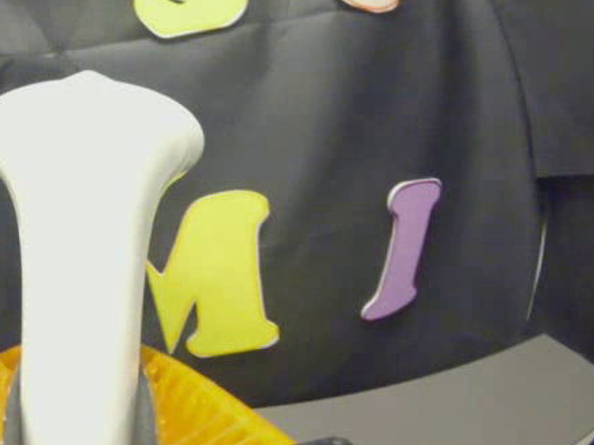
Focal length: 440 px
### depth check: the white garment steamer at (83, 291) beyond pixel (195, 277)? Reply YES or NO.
NO

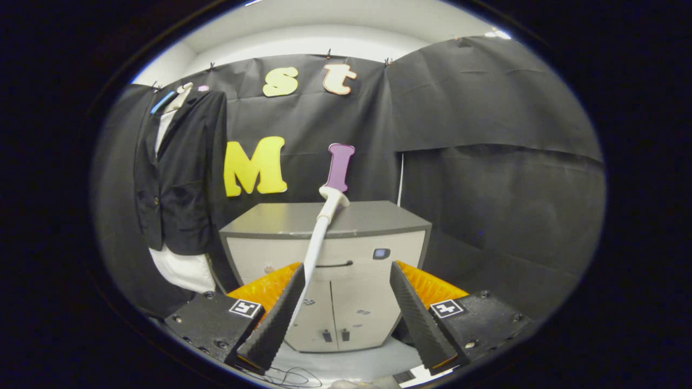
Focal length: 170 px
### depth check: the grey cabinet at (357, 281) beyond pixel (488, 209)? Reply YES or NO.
NO

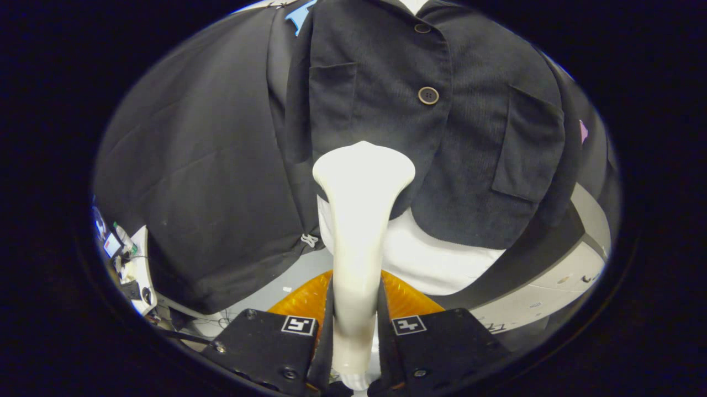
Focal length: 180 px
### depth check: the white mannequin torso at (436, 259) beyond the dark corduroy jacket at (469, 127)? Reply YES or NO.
YES

